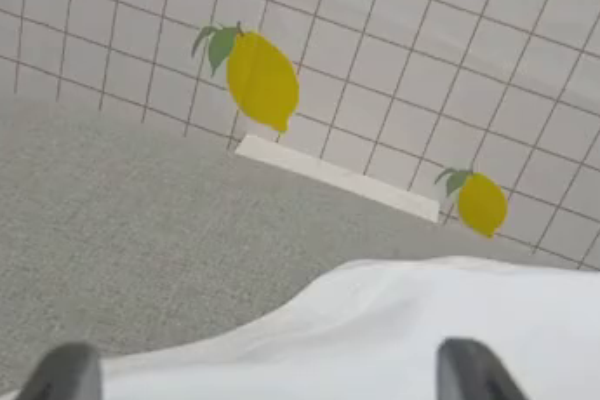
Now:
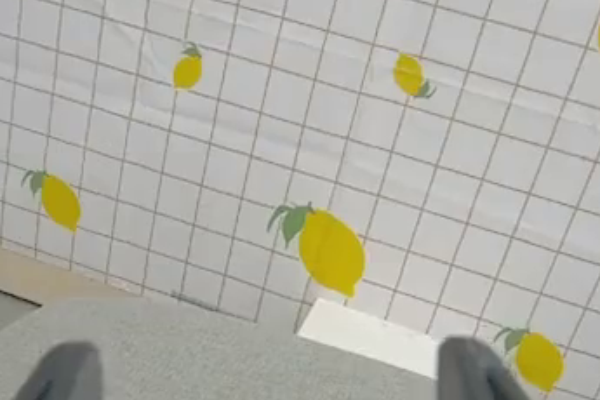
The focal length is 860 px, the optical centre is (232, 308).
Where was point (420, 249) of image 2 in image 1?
[359, 79]
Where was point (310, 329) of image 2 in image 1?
[236, 166]
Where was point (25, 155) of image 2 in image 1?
out of view
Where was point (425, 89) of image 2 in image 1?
out of view
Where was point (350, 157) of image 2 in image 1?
out of view
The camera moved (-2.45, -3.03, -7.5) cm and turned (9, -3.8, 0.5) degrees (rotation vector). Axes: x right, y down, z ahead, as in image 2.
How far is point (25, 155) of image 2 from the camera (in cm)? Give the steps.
In image 1: out of view, so can't triangulate
Depth by eye ~ 106.3 cm
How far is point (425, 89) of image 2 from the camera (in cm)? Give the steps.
In image 1: out of view, so can't triangulate
Depth by eye ~ 88.6 cm
